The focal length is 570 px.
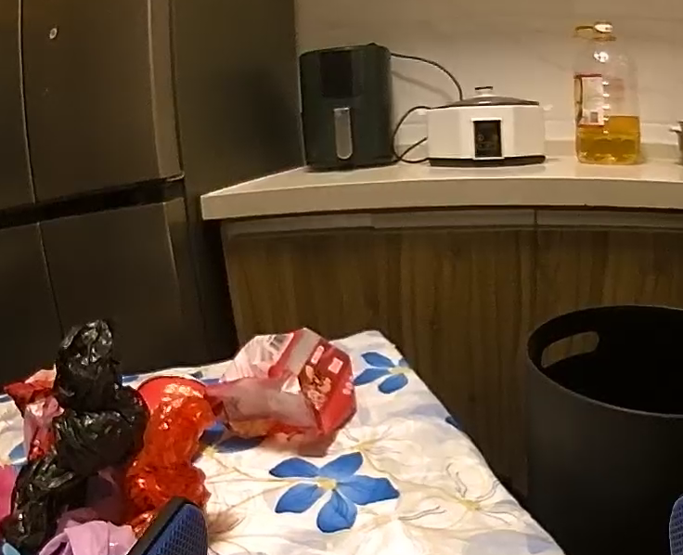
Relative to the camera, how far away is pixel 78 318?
114.0 cm

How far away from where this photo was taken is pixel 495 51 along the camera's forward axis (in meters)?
1.373

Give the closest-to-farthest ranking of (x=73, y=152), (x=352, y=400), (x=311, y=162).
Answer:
(x=352, y=400), (x=73, y=152), (x=311, y=162)

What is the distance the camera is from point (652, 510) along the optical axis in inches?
12.84

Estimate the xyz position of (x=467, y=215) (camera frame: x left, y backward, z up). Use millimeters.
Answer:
(-218, -972, 110)

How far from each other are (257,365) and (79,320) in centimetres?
84.3

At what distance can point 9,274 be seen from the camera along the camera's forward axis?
1.184m

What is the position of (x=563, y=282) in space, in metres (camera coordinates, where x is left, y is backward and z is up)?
(-0.391, -0.948, -0.004)

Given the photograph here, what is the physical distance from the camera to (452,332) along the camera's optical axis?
103.6 centimetres

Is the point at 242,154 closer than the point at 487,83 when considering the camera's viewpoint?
Yes

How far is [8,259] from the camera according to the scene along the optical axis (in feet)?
3.848

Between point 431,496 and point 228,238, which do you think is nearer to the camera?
point 431,496

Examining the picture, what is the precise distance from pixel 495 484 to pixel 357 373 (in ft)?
0.791

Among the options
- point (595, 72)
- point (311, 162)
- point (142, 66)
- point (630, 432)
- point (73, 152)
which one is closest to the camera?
point (630, 432)

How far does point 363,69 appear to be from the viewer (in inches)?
50.78

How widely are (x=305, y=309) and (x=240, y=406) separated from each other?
0.662 m

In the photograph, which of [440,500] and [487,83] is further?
[487,83]

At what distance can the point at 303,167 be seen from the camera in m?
1.442

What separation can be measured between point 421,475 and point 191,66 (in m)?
0.931

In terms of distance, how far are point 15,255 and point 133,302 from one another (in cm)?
37.3

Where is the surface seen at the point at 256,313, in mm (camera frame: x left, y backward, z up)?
(176, -1157, -71)

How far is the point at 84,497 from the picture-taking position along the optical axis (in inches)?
12.84

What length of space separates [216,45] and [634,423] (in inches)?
43.43
